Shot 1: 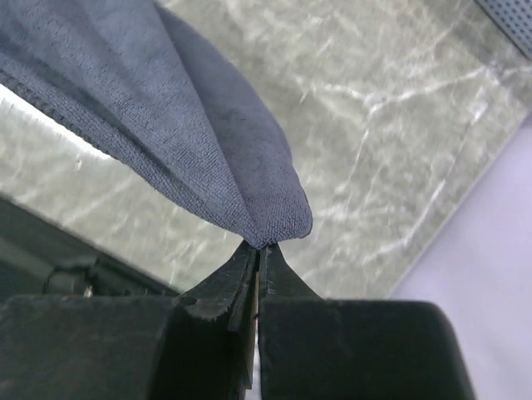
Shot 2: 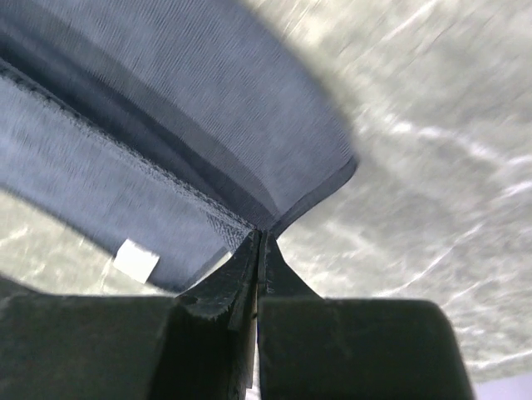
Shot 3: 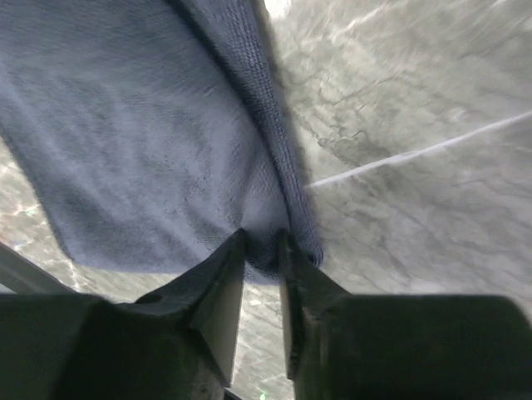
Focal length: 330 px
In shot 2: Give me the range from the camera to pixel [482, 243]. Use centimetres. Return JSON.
{"value_cm": 17.3}

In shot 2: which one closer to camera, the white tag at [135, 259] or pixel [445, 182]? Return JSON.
{"value": "pixel [445, 182]"}

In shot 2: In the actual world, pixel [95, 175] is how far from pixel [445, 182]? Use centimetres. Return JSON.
{"value_cm": 18.3}

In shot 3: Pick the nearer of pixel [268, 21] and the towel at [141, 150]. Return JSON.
{"value": "pixel [268, 21]"}

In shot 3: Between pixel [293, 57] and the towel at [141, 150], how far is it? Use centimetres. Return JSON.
{"value_cm": 8.5}

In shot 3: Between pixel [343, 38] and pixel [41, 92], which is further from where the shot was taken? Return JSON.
{"value": "pixel [41, 92]"}

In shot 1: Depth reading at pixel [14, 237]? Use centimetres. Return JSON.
{"value_cm": 36.0}

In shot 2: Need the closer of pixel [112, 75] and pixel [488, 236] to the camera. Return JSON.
{"value": "pixel [112, 75]"}

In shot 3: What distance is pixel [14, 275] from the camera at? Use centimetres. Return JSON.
{"value_cm": 36.2}

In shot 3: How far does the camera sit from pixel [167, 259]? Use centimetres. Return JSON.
{"value_cm": 19.2}

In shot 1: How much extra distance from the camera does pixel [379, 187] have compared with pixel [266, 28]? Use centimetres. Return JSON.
{"value_cm": 6.4}

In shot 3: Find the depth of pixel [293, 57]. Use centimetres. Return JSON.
{"value_cm": 10.4}

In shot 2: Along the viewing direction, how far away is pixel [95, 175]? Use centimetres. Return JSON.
{"value_cm": 18.3}

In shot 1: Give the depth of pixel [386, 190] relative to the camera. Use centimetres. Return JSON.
{"value_cm": 42.4}

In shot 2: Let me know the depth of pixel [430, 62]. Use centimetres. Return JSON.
{"value_cm": 11.8}

